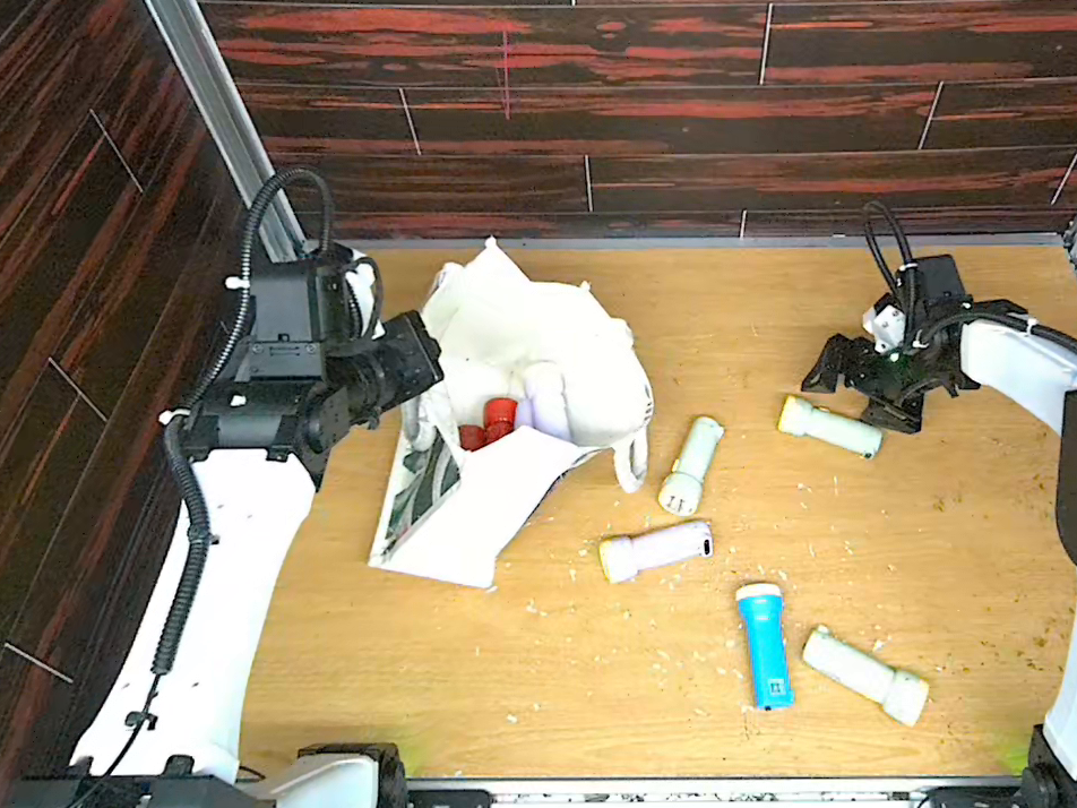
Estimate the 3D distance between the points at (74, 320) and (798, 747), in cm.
81.6
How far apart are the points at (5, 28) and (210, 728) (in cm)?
65.0
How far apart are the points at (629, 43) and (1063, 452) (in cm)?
66.9
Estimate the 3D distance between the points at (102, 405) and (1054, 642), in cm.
100.8
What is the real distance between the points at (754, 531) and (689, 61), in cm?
56.3
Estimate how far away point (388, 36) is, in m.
0.974
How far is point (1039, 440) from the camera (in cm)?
101.0
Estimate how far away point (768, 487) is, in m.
0.974
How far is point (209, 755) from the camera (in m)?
0.402
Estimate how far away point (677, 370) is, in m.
1.066
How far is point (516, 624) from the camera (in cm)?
87.7
